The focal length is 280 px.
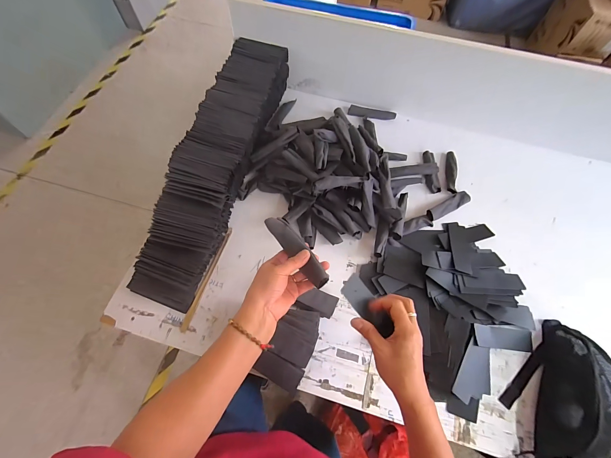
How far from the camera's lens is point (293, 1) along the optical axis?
3.638ft

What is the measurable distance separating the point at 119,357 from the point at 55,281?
63.9cm

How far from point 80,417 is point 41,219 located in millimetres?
1134

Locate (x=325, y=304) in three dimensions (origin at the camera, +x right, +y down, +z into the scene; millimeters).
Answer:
(46, 176, 646)

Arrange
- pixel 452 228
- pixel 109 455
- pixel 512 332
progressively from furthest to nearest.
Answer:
pixel 452 228 > pixel 512 332 > pixel 109 455

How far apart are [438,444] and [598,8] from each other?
2615 millimetres

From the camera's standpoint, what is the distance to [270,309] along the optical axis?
1.312 ft

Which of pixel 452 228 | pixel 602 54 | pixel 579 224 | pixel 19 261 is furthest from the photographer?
pixel 602 54

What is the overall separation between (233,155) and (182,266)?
29.8cm

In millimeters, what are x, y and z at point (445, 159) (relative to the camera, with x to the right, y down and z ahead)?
(434, -215, 862)

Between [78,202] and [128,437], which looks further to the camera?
[78,202]

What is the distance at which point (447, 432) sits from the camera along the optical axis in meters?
0.58

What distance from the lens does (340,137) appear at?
72.5 centimetres

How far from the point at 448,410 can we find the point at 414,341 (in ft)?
1.16

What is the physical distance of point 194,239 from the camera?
26.01 inches

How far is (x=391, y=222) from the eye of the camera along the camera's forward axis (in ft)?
2.35

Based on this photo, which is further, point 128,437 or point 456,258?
point 456,258

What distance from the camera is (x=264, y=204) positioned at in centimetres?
78.5

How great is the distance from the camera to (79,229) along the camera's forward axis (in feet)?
5.38

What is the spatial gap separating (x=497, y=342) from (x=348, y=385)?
36.0 cm

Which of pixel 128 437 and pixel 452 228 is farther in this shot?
pixel 452 228

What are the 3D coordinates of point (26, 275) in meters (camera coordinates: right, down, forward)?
(-1.543, 0.255, 1.545)

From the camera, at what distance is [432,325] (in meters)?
0.63
